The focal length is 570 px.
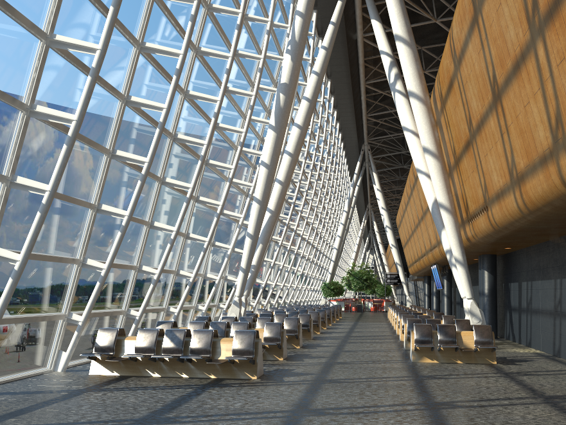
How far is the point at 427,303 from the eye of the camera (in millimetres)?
43470

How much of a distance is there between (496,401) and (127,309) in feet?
29.7

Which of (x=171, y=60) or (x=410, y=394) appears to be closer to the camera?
(x=410, y=394)

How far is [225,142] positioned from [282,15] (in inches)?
240

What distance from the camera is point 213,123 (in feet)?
46.2

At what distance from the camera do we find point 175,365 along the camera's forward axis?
413 inches

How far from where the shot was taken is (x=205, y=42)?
15085 millimetres

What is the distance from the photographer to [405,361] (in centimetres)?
1288

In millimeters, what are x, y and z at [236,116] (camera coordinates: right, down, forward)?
(-1514, -3123, 19014)

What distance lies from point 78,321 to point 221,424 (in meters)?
5.62

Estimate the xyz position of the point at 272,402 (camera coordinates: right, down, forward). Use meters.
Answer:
(-0.15, 2.72, 7.93)

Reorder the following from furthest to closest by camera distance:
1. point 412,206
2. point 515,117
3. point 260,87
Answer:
point 412,206 → point 260,87 → point 515,117

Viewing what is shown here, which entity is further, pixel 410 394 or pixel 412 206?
pixel 412 206

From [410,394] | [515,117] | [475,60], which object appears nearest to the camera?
[410,394]

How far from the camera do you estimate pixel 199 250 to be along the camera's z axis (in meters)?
18.4

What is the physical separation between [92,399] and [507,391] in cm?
649

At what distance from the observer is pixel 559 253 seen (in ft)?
46.1

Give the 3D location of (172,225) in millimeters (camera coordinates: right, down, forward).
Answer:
(-3032, 364, 15674)

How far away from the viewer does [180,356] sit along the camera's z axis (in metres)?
10.4

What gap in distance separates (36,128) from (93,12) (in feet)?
7.65

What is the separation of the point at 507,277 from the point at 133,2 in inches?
590

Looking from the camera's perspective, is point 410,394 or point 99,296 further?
point 99,296

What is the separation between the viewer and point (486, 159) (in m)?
12.7
